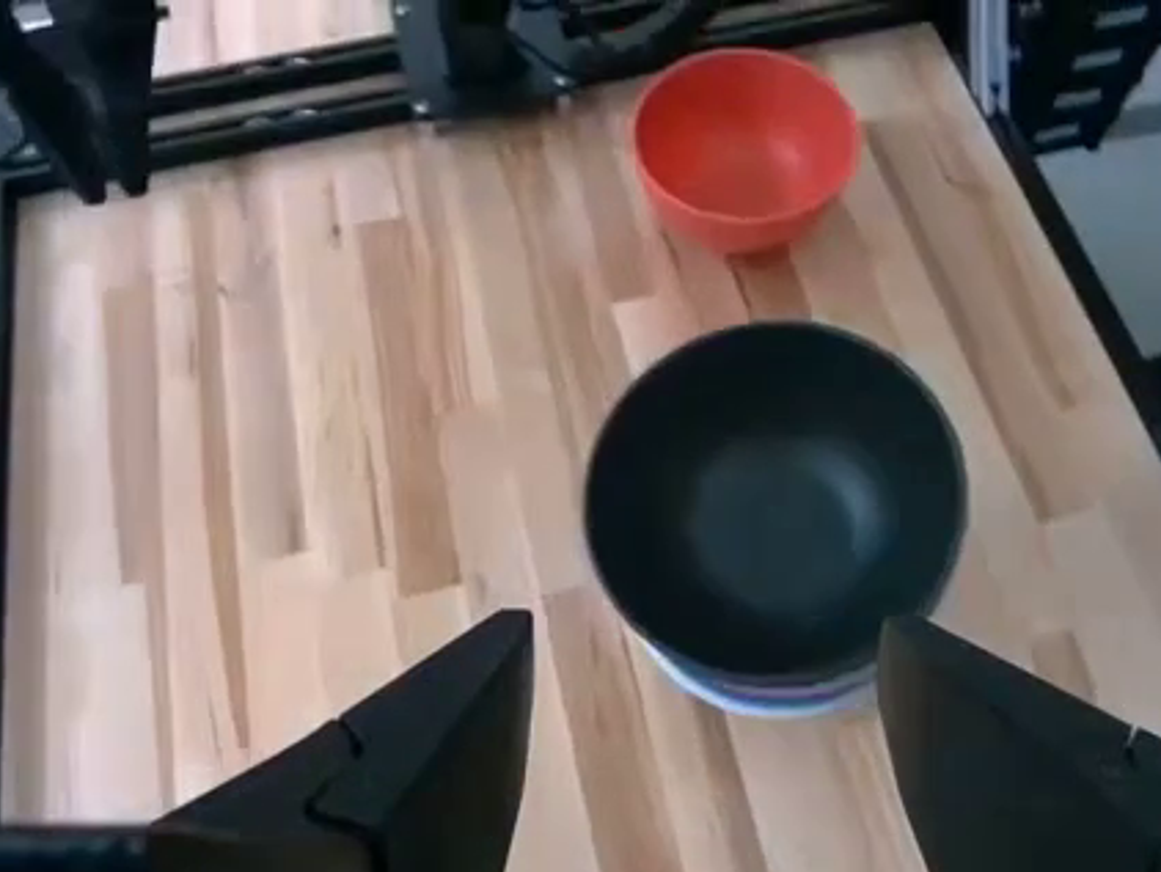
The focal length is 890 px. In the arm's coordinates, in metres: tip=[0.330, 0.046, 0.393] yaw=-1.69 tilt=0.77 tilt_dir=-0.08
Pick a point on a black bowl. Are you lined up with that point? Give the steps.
Black bowl: pixel (777, 507)
Going straight down, the gripper lands at: (689, 848)
Error right in the image ≈ 0.041 m
Error up in the image ≈ 0.136 m
Image right, in the arm's axes = (cos(yaw), sin(yaw)) = (cos(-1.69), sin(-1.69)) = (-0.119, -0.993)
Image up, in the arm's axes = (-sin(yaw), cos(yaw)) = (0.993, -0.119)
Move = error right * image right + error up * image up = 0.041 * (-0.119, -0.993) + 0.136 * (0.993, -0.119) = (0.130, -0.057) m
Target = tip + move = (0.330, 0.046) + (0.130, -0.057) = (0.460, -0.011) m
Distance to move = sqrt(0.130^2 + (-0.057)^2) = 0.142 m
Lined up (within 0.02 m)? 0.142 >= 0.02, so no
